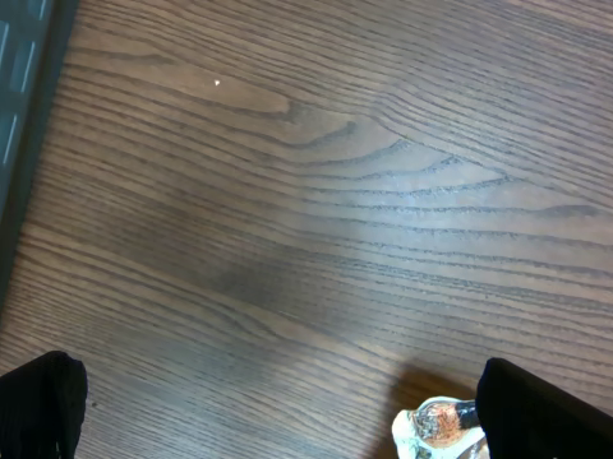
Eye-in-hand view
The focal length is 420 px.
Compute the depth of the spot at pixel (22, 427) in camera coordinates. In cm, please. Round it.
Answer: 7 cm
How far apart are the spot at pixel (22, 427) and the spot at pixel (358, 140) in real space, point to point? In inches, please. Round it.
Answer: 8 in
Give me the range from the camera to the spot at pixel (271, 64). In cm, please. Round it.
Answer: 24 cm
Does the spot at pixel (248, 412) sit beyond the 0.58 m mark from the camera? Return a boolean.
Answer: false
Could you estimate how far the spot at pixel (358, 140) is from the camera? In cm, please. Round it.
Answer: 24 cm
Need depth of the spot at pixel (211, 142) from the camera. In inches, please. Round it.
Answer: 10 in
